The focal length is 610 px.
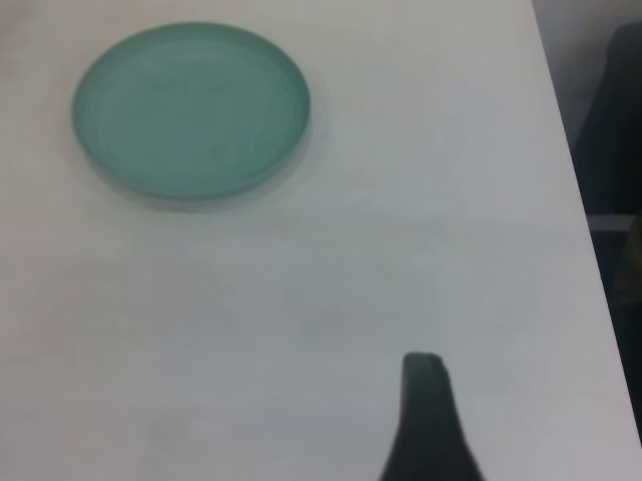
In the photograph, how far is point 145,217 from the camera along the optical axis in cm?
49.9

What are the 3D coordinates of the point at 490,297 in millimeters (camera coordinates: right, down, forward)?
(138, 41, 483)

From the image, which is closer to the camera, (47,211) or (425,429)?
(425,429)

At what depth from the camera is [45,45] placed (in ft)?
1.931

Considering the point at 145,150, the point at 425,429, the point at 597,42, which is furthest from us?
the point at 597,42

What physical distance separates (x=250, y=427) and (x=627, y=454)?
0.860ft

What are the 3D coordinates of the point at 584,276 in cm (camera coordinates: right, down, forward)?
(21.7, 2.5, 49.8)

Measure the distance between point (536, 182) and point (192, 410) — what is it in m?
0.349

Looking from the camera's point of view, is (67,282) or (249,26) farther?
(249,26)

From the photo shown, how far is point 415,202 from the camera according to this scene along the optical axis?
525 millimetres

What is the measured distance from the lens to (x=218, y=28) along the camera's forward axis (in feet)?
1.944

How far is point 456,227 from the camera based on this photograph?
1.688 feet

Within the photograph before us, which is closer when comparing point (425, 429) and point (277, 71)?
point (425, 429)

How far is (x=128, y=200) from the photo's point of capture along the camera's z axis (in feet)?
1.660

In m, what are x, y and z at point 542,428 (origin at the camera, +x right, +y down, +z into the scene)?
(0.159, 0.129, 0.433)

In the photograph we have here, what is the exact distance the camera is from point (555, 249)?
0.510 m

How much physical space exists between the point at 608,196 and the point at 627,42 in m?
0.291

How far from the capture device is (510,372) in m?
0.452

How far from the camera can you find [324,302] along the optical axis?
0.471 m

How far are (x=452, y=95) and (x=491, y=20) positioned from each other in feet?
0.404

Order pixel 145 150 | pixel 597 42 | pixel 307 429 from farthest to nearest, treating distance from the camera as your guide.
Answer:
1. pixel 597 42
2. pixel 145 150
3. pixel 307 429

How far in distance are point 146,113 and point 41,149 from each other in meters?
0.094

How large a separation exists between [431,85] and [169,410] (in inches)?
15.18
